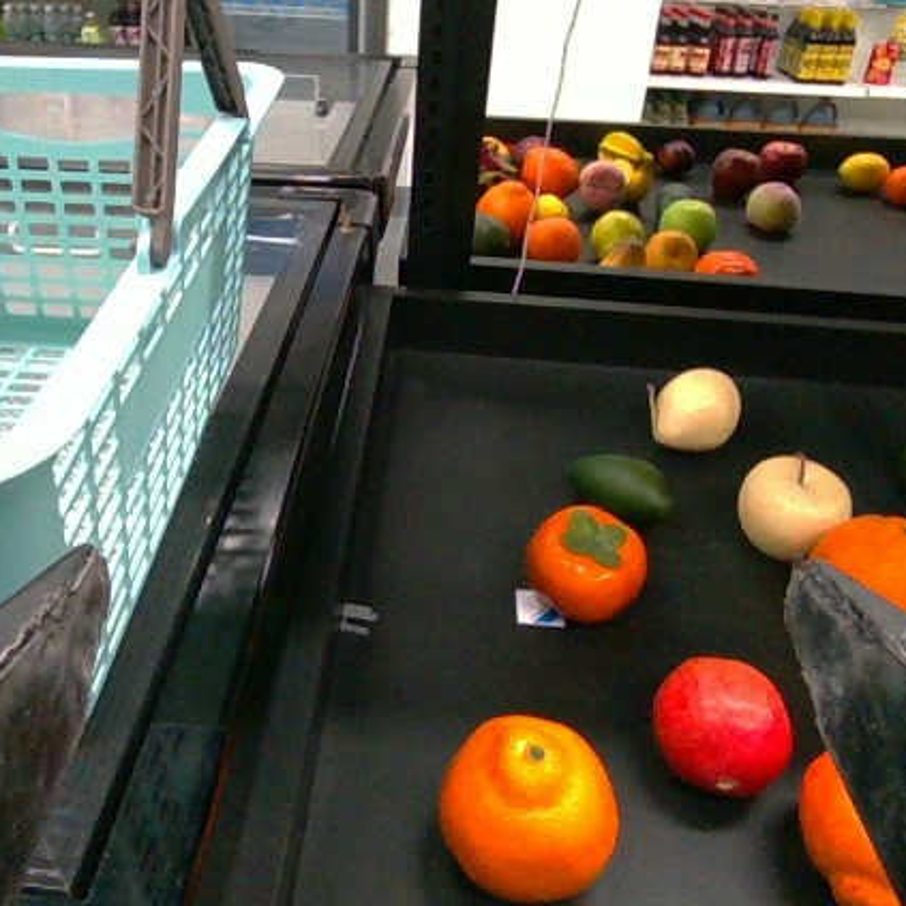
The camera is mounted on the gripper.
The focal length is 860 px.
> How wide is the pear @ <695, 414> where the fingers would close on it? Measure in millimeters.
79
> Estimate the red fruit @ <722, 725>'s real width, not how big it looks in the image. Measure in millimeters.
78
> Which is closer to the camera if you compare the pear @ <695, 414> and the red fruit @ <722, 725>?
red fruit
